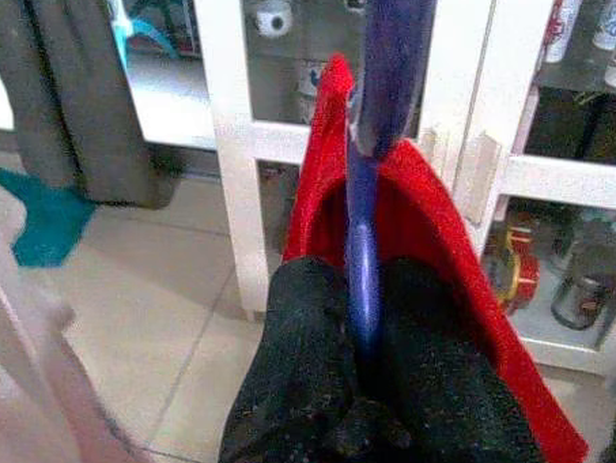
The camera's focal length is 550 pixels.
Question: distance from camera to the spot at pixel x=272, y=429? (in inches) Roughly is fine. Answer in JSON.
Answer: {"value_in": 2}

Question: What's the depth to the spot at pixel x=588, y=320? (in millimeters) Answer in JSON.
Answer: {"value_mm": 922}

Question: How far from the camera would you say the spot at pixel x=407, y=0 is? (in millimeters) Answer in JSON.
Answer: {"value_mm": 54}

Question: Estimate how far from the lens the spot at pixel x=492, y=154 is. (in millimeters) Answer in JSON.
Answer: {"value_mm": 714}

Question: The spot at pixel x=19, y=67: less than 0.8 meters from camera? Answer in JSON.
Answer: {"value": false}

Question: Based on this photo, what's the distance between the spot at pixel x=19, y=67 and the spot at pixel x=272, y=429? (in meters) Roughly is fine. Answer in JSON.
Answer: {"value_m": 1.22}

